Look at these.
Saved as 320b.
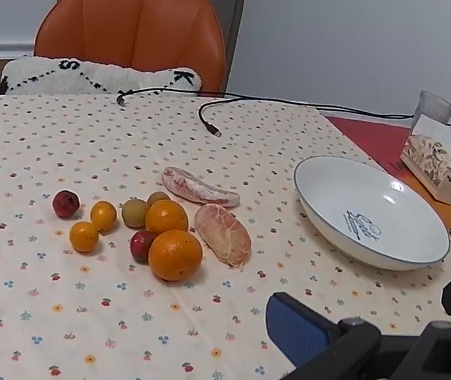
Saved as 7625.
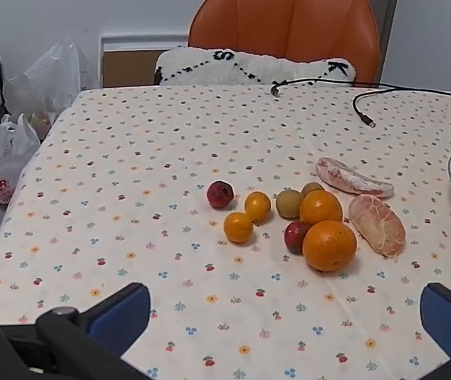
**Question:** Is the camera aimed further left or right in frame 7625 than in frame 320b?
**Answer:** left

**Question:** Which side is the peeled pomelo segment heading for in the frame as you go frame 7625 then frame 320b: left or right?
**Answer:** left

